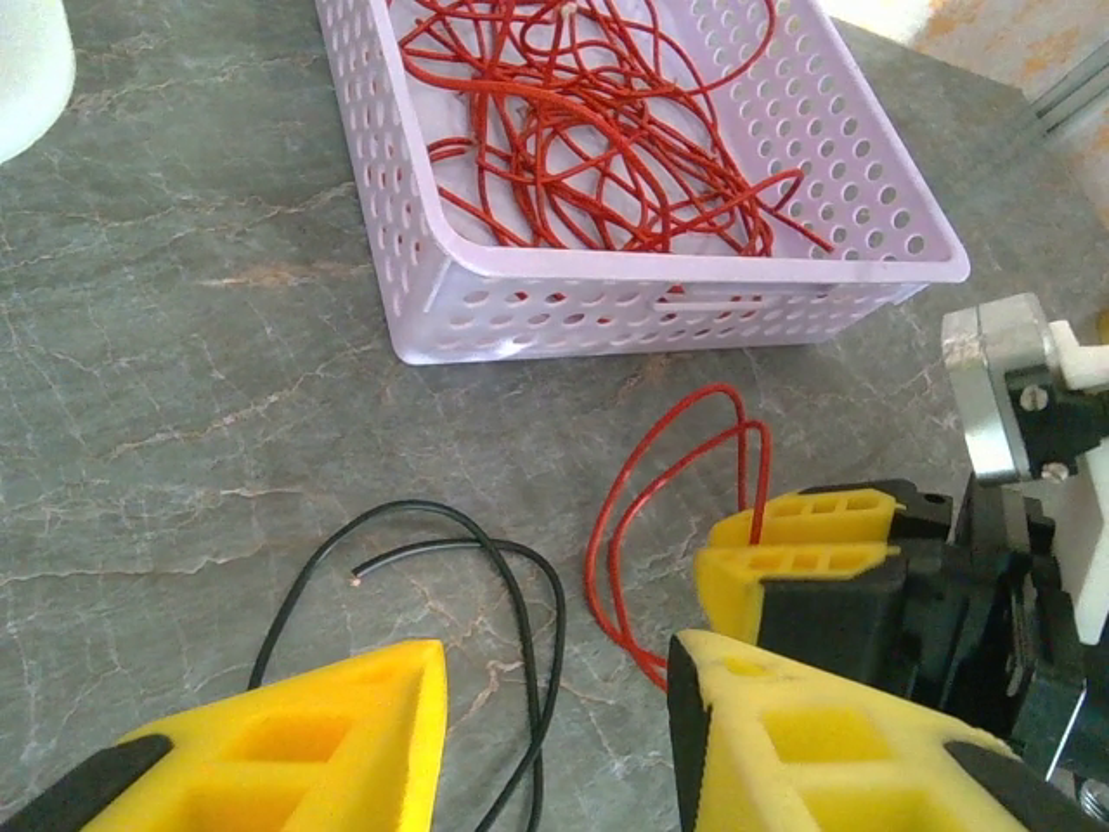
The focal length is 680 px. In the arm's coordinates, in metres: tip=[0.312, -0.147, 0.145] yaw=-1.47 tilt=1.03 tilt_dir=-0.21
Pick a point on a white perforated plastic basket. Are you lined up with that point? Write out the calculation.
White perforated plastic basket: pixel (463, 299)
Going straight down, the gripper lands at: (357, 735)
Gap right in the picture: about 0.006 m
Gap up in the picture: about 0.121 m
Picture right, in the arm's axes = (cos(yaw), sin(yaw)) = (cos(-1.47), sin(-1.47)) = (0.101, -0.995)
Picture up, in the arm's axes = (-sin(yaw), cos(yaw)) = (0.995, 0.101)
Move = gap right * picture right + gap up * picture up = 0.006 * (0.101, -0.995) + 0.121 * (0.995, 0.101) = (0.121, 0.006) m
Target = tip + move = (0.312, -0.147) + (0.121, 0.006) = (0.433, -0.141) m
Length of the move = sqrt(0.121^2 + 0.006^2) = 0.121 m
Lined up (within 0.02 m)? 0.121 >= 0.02, so no
